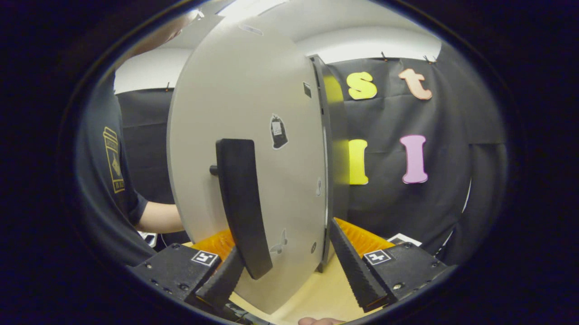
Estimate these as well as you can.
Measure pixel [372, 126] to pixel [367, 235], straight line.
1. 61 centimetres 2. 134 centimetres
1.
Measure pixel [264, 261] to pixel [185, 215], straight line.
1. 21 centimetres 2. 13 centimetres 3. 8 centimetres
3.
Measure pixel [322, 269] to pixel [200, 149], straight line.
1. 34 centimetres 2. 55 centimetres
2.
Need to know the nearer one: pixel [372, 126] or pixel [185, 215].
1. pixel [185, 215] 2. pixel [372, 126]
1.
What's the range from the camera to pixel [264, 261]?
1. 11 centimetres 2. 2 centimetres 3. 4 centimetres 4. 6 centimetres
1.
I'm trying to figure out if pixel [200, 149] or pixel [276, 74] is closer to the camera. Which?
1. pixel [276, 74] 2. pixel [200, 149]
2.
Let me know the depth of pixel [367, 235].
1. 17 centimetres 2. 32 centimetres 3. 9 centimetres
3.
